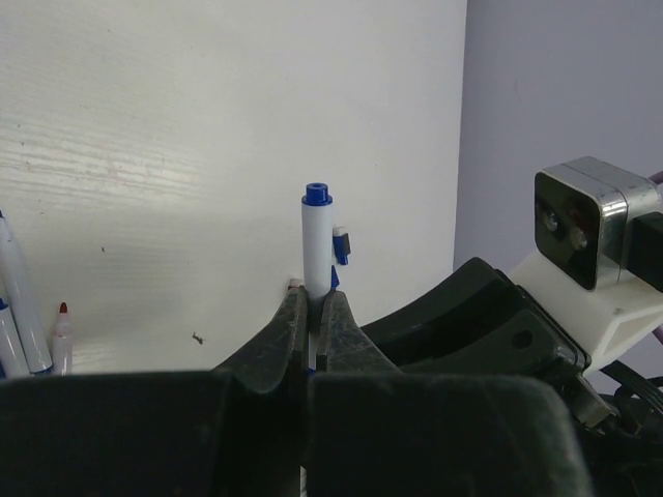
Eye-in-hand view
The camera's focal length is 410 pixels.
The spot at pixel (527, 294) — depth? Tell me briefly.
18.0 cm or so.
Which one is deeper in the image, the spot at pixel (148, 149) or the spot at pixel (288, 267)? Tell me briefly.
The spot at pixel (288, 267).
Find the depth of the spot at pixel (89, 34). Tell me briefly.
About 21.8 cm.
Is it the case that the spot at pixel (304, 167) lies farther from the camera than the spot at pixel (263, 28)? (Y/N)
Y
